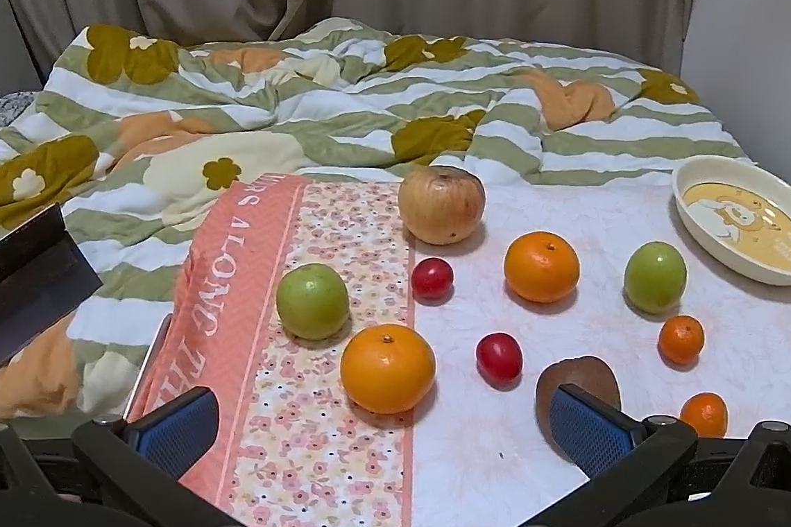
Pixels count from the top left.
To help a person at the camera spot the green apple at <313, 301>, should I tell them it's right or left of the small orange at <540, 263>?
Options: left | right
left
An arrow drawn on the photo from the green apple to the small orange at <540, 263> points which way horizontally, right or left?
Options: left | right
right
